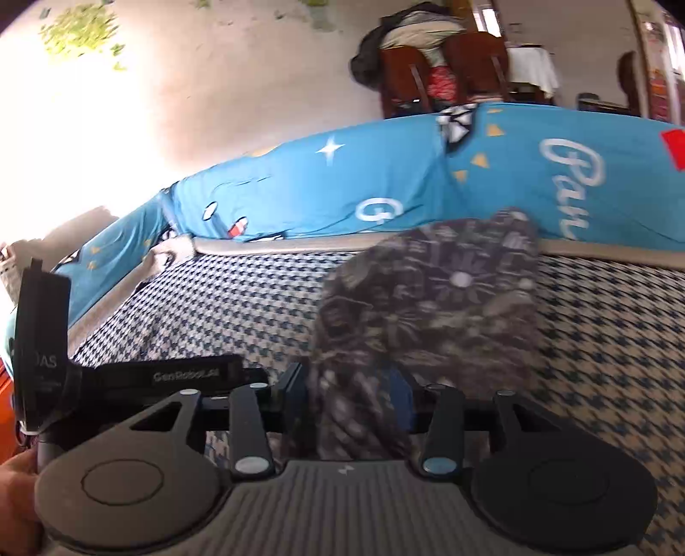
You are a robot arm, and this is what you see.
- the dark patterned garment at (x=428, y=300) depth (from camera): 28cm.
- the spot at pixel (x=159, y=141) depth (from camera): 94cm.
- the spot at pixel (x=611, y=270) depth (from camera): 28cm.
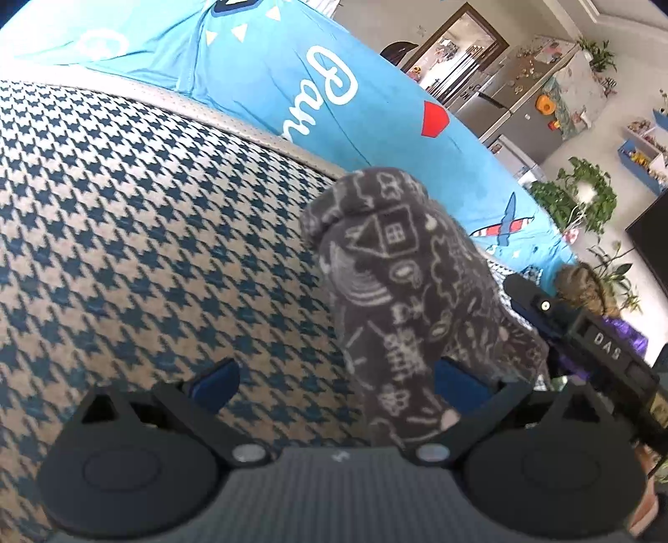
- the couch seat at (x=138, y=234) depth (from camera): 18cm.
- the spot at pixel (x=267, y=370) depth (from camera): 19cm.
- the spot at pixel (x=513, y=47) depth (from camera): 278cm.
